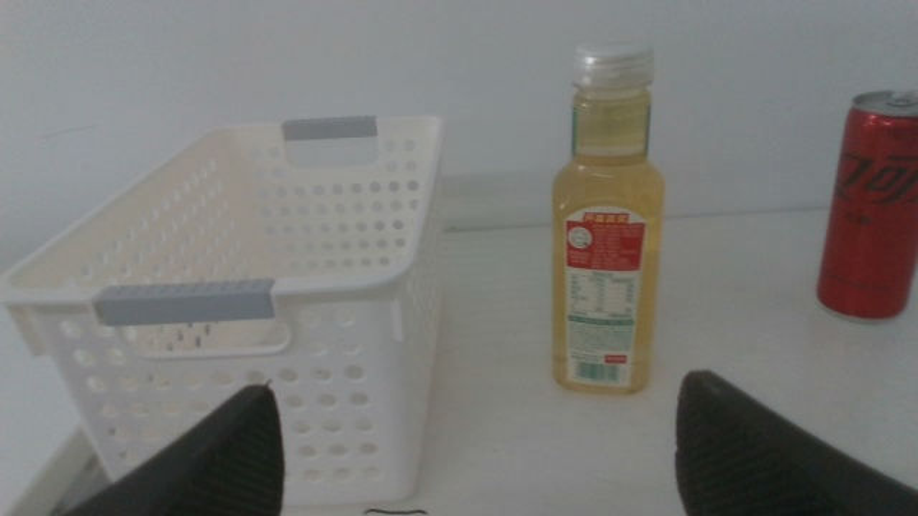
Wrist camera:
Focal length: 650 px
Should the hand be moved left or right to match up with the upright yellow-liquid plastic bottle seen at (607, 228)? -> right
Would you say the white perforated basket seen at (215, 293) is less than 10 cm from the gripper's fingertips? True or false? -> false
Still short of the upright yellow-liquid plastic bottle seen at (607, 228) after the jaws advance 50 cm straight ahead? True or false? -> false
